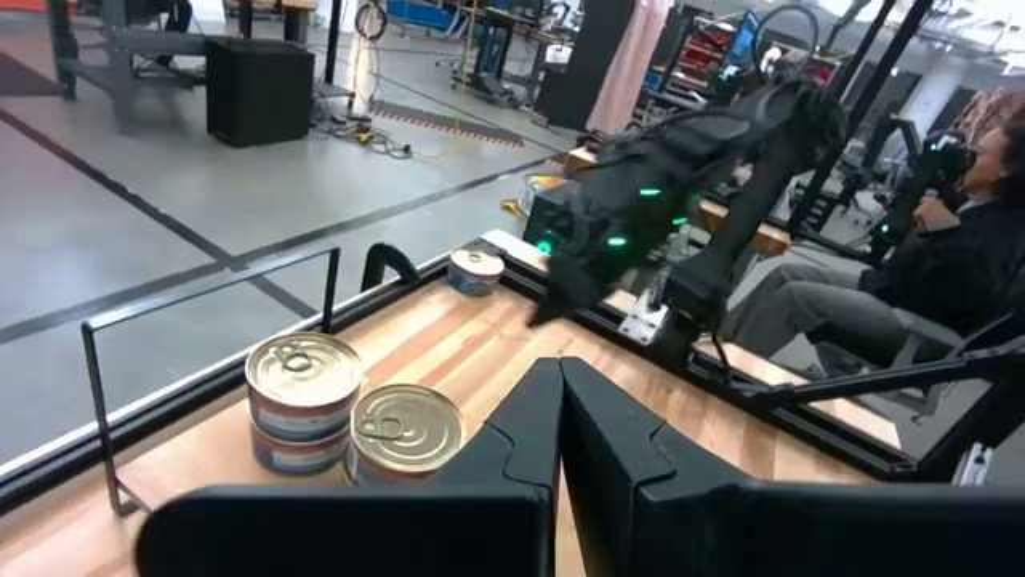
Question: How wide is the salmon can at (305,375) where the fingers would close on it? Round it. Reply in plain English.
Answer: 8 cm wide.

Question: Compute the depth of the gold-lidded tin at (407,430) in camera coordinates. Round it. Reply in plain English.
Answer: Its depth is about 39 cm.

